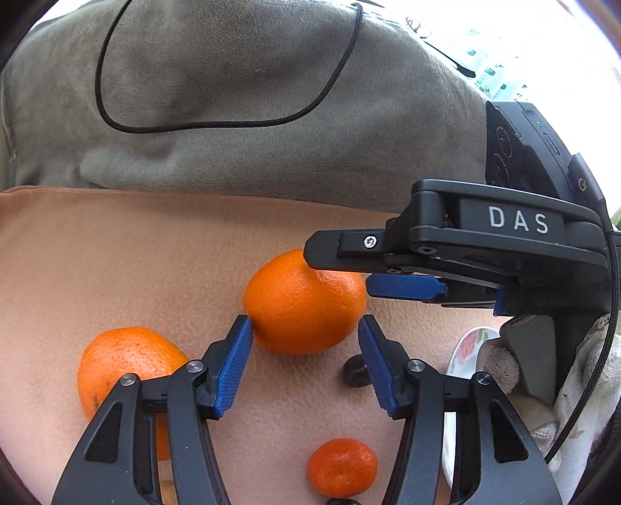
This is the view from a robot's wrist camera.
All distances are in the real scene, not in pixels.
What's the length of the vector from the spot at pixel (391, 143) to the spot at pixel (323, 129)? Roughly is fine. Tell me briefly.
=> ~2 inches
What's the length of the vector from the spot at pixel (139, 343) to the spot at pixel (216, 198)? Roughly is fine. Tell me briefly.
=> ~6 inches
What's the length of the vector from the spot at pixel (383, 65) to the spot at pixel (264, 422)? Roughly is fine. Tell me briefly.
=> ~10 inches
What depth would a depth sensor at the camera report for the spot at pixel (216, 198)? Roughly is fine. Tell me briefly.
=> 8 inches, roughly.
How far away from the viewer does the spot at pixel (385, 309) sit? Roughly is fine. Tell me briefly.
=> Around 8 inches.
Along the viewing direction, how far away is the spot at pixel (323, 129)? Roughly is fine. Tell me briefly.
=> Close to 6 inches.
